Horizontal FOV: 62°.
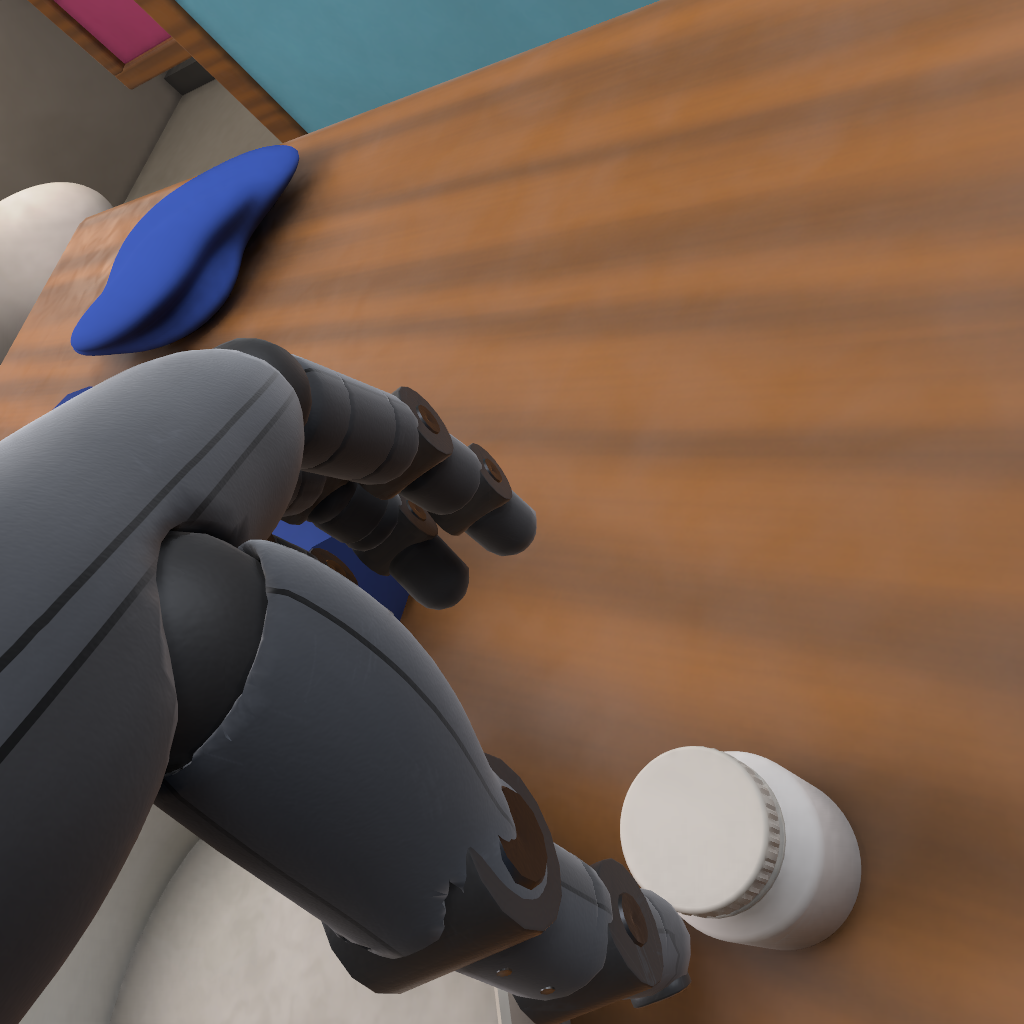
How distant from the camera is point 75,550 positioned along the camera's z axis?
7.3 centimetres

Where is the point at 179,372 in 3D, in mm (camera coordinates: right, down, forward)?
(-42, -18, 109)

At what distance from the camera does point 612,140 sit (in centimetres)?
41.7

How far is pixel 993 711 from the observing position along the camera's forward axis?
221 millimetres

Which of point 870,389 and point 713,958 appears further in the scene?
point 870,389

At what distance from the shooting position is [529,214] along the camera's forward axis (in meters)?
0.430

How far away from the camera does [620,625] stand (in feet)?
0.972

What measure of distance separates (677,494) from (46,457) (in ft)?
0.807

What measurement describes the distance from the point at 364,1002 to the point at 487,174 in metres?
0.394

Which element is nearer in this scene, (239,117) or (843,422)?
(843,422)

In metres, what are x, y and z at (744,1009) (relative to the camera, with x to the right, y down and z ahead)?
(0.061, 0.130, 0.224)

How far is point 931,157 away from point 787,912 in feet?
0.848

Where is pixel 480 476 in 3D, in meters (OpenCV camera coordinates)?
(-0.007, -0.008, 0.190)

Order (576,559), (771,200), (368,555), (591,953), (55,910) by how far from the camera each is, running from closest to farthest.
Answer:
(55,910), (591,953), (368,555), (576,559), (771,200)

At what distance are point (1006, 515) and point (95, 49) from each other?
275.1 centimetres

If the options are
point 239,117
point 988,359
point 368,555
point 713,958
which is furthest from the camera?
point 239,117

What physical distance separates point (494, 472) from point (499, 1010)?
134mm

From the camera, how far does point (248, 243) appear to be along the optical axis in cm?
61.0

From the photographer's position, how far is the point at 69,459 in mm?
84

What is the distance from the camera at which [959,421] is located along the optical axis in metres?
0.258

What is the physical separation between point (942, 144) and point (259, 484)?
0.299 metres

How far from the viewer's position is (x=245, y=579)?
87 millimetres

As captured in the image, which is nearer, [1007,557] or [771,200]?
[1007,557]
